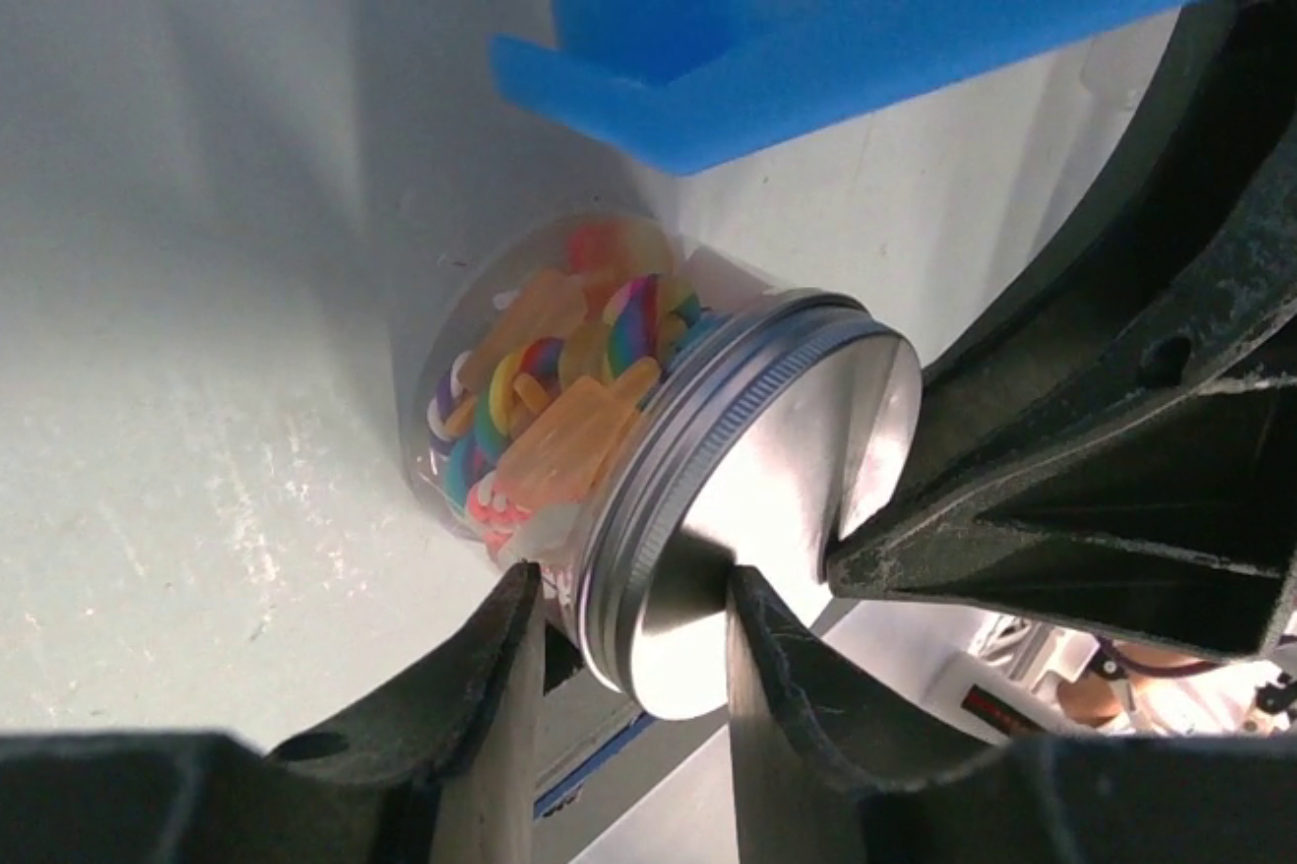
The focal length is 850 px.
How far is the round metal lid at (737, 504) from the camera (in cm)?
13.8
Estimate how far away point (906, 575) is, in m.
0.169
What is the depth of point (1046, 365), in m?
0.167
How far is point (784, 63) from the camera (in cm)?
7.9
